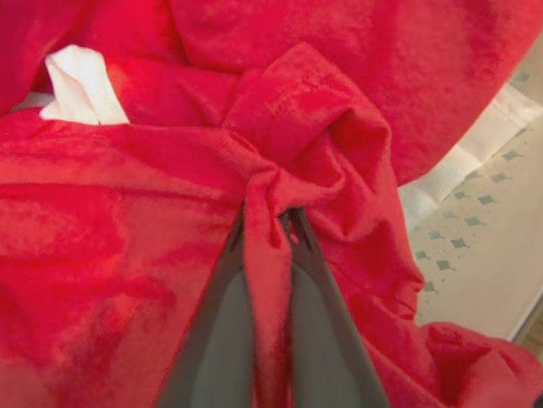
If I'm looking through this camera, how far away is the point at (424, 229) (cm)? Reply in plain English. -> The distance between the lens and the point at (424, 229) is 19.9cm.
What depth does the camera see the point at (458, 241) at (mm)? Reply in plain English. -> The camera is separated from the point at (458, 241) by 175mm.
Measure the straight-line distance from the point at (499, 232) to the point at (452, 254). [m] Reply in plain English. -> A string stretched from the point at (499, 232) to the point at (452, 254) would measure 0.024m.
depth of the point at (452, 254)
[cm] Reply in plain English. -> In camera coordinates, the point at (452, 254) has a depth of 17.4cm.
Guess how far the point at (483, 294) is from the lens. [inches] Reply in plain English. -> The distance from the camera to the point at (483, 294) is 5.9in.
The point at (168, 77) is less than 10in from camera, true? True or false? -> true
